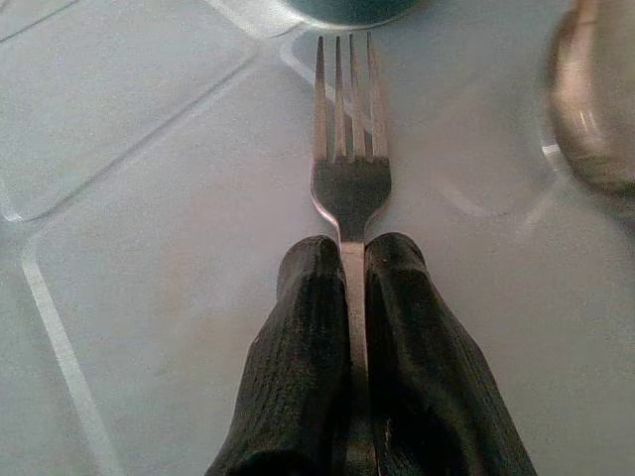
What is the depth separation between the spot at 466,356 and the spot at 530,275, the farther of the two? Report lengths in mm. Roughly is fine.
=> About 43 mm further away.
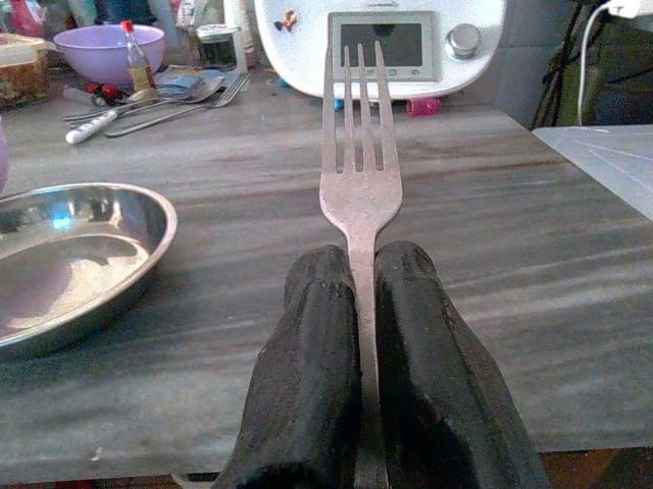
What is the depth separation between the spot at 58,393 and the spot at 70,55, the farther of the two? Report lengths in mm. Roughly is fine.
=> About 333 mm further away.
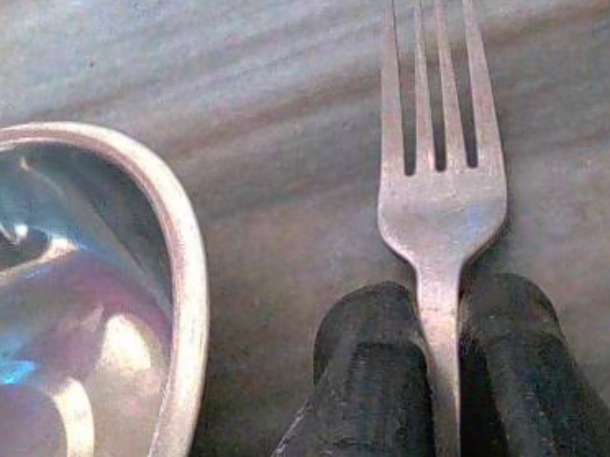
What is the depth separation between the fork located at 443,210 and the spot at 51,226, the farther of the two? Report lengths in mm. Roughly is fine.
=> About 32 mm further away.
